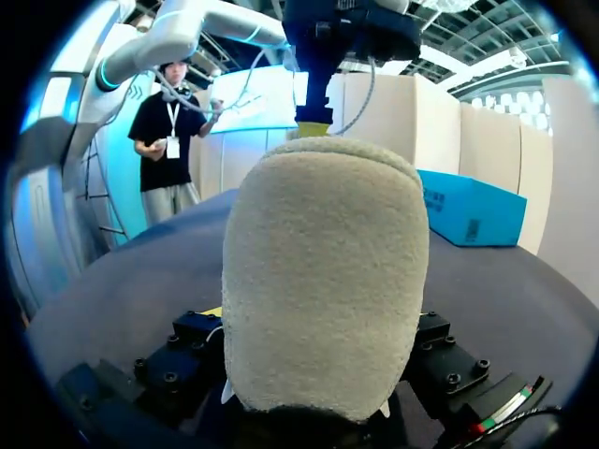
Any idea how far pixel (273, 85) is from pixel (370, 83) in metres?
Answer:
about 0.89m
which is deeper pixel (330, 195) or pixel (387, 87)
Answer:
pixel (387, 87)
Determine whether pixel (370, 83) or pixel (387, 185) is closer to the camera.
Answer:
pixel (387, 185)
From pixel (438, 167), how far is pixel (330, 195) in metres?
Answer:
about 1.98m
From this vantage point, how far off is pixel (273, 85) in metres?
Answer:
about 1.34m
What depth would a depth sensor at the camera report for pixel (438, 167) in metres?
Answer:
about 1.53m
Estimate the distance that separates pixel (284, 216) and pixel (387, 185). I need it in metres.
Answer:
about 0.03m
